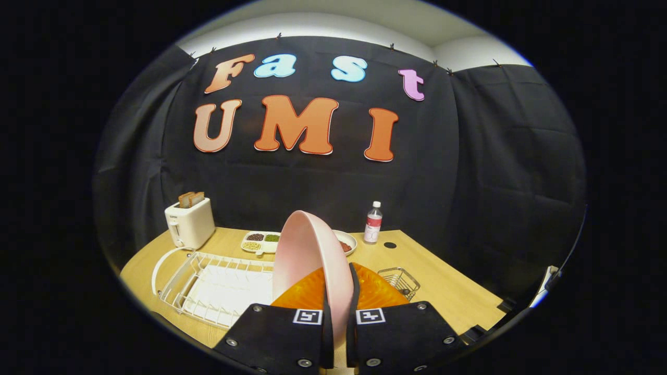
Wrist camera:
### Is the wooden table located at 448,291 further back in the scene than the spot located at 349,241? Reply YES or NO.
NO

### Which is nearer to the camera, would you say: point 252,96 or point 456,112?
point 252,96

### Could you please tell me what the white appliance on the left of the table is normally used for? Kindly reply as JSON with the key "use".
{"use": "toasting bread"}

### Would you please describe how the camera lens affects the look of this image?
Fisheye distortion with dark corners

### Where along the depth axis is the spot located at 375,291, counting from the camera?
0.089 m

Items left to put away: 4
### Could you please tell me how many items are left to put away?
4 items

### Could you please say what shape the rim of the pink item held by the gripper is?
Round

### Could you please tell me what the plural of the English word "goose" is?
Geese

